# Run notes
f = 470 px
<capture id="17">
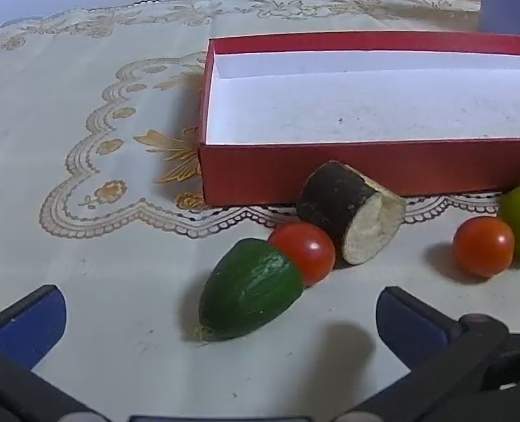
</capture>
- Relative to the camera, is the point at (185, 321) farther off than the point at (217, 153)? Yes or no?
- No
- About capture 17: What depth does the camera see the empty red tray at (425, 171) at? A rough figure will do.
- The depth at the empty red tray at (425, 171) is 233 mm.
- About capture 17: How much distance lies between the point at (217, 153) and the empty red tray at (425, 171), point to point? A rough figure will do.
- distance from the point at (217, 153) to the empty red tray at (425, 171) is roughly 106 mm
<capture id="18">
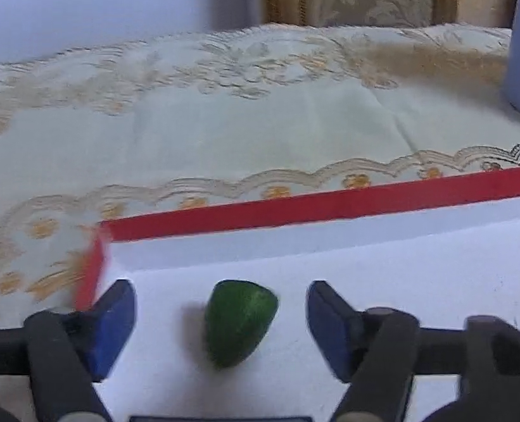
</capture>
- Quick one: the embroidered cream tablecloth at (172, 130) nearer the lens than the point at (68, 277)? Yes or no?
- No
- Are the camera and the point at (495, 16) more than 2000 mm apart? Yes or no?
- No
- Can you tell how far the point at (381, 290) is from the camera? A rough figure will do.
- The range from the camera to the point at (381, 290) is 233 mm.
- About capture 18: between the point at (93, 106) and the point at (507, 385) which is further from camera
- Out of the point at (93, 106) and the point at (507, 385), the one further from the camera is the point at (93, 106).
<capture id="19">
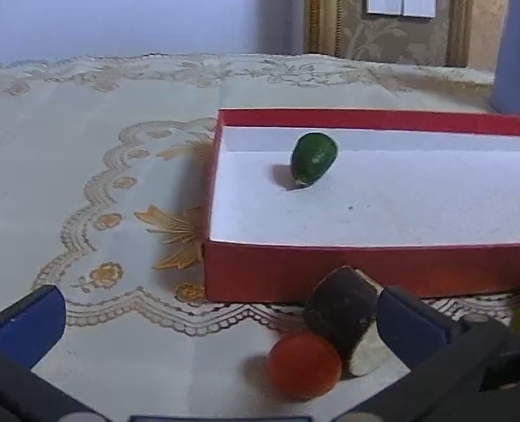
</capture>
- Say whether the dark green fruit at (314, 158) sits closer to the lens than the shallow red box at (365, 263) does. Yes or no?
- No
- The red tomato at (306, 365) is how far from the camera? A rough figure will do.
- In this image, the depth of the red tomato at (306, 365) is roughly 170 mm.
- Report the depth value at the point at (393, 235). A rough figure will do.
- From the lens, the point at (393, 235) is about 275 mm away.
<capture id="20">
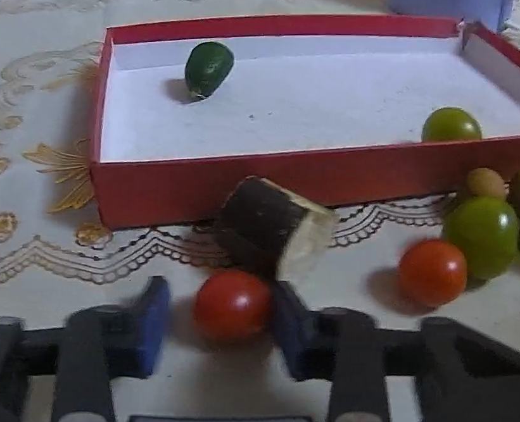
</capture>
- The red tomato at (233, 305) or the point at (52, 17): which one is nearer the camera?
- Looking at the red tomato at (233, 305) and the point at (52, 17), the camera sits closer to the red tomato at (233, 305).
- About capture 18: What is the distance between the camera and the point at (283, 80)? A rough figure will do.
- Judging by eye, the point at (283, 80) is 434 mm from the camera.
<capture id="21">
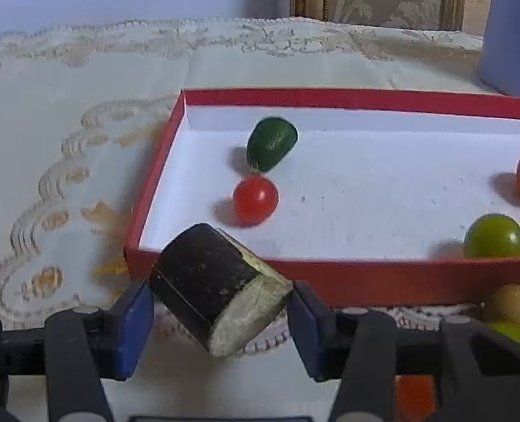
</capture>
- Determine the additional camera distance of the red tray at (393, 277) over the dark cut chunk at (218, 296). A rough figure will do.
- The depth offset of the red tray at (393, 277) relative to the dark cut chunk at (218, 296) is 74 mm.
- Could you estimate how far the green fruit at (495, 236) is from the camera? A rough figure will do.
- Relative to the camera, the green fruit at (495, 236) sits at a depth of 221 mm.
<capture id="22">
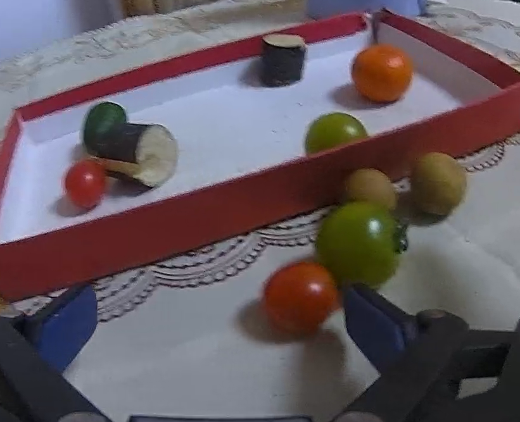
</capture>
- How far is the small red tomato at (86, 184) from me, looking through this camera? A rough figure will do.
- The range from the camera to the small red tomato at (86, 184) is 249 mm.
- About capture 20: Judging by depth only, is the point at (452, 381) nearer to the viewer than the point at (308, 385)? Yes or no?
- Yes
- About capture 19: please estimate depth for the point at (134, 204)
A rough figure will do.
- Looking through the camera, the point at (134, 204) is about 303 mm away.
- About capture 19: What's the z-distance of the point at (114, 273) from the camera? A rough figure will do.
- The camera sees the point at (114, 273) at a depth of 238 mm.
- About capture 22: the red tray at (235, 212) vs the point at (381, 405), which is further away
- Given the red tray at (235, 212) and the point at (381, 405), the farther one from the lens is the red tray at (235, 212).
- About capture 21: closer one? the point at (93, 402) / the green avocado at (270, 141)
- Of the point at (93, 402) and the green avocado at (270, 141), the one in front from the camera's view is the point at (93, 402).
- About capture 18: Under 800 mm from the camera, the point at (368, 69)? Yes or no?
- Yes
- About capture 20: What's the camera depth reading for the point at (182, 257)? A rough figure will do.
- The point at (182, 257) sits 195 mm from the camera.
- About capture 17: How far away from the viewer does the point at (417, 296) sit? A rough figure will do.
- The distance between the camera and the point at (417, 296) comes out to 186 mm.
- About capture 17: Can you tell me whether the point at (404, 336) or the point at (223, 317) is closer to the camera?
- Looking at the point at (404, 336) and the point at (223, 317), the camera sits closer to the point at (404, 336).
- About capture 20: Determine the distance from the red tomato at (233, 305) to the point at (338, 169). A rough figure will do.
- The point at (338, 169) lies at a distance from the red tomato at (233, 305) of about 85 mm.
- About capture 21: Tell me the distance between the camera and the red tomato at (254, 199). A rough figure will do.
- Seen from the camera, the red tomato at (254, 199) lies at a depth of 260 mm.
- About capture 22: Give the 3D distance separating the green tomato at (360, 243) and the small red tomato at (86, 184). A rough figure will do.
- The Euclidean distance from the green tomato at (360, 243) to the small red tomato at (86, 184) measures 155 mm.
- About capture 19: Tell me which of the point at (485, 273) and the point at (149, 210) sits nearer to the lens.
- From the camera's viewpoint, the closer of the point at (485, 273) and the point at (149, 210) is the point at (485, 273).
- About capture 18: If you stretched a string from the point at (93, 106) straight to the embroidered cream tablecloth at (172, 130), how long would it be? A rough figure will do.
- The vector from the point at (93, 106) to the embroidered cream tablecloth at (172, 130) has a length of 98 mm.
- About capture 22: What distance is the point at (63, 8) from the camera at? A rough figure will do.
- The estimated depth of the point at (63, 8) from the camera is 878 mm.
